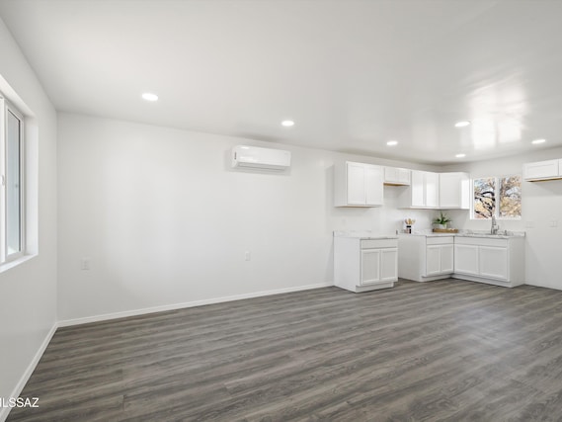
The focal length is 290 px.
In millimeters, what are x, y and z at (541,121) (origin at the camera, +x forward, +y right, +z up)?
(3736, 3228, 1115)

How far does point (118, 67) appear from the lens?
231cm

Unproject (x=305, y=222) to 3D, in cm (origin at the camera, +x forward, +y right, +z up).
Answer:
(502, 42, -21)

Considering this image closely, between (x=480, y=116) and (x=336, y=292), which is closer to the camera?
(x=480, y=116)

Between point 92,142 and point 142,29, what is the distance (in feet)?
6.86

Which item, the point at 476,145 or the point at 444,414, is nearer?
the point at 444,414

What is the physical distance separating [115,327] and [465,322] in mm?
4068

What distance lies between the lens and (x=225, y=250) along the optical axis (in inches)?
167

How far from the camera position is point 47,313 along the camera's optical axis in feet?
9.12

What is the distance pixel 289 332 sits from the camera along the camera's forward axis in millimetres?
3136

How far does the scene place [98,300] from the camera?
3.39 meters

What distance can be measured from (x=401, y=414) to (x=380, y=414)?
0.43 ft

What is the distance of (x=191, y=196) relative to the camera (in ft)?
13.1

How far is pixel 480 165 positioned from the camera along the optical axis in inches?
249

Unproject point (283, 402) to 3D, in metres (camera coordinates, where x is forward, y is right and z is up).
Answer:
(1.96, 0.02, -1.30)

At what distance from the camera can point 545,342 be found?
3011 mm

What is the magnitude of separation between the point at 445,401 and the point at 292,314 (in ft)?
6.37

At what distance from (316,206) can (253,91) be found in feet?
8.93

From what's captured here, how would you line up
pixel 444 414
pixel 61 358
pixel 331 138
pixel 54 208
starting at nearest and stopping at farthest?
pixel 444 414 < pixel 61 358 < pixel 54 208 < pixel 331 138

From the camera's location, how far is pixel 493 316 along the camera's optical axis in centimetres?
374

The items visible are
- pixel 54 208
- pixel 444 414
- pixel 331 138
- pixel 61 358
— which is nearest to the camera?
pixel 444 414

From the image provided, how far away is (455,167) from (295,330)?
18.8ft

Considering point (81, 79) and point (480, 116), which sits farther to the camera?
point (480, 116)
